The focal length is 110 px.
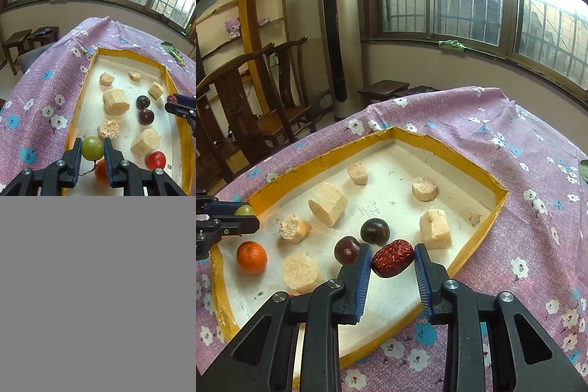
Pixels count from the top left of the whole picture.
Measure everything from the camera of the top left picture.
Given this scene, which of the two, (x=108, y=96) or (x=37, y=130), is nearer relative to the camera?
(x=37, y=130)

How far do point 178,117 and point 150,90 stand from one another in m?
0.084

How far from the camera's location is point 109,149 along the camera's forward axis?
0.090 meters

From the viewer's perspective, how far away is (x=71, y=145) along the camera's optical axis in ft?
0.410

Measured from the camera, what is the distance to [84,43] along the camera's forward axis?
268 mm

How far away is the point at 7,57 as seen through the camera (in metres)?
0.942

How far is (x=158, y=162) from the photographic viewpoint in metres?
0.122

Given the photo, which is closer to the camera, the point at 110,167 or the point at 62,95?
the point at 110,167

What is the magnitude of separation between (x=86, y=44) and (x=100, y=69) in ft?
0.287

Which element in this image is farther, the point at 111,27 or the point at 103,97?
the point at 111,27

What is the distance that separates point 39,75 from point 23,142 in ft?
0.436

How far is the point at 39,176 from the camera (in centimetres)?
5.6

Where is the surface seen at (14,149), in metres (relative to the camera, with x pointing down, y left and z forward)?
(0.065, 0.111, 0.109)

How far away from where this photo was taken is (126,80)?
0.811 ft

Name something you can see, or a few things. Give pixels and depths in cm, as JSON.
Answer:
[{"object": "purple flowered cloth", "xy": [35, 110], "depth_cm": 13.9}, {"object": "yellow-rimmed white tray", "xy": [184, 132], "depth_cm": 15.3}, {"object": "red tomato", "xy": [156, 160], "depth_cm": 12.5}, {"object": "date", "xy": [171, 99], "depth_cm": 16.9}, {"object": "green grape", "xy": [92, 148], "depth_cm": 9.8}]

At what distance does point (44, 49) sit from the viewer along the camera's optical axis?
0.744 metres

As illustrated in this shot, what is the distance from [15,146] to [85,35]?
0.299m

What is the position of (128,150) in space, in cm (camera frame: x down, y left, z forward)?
(7.8, -4.7, 15.3)
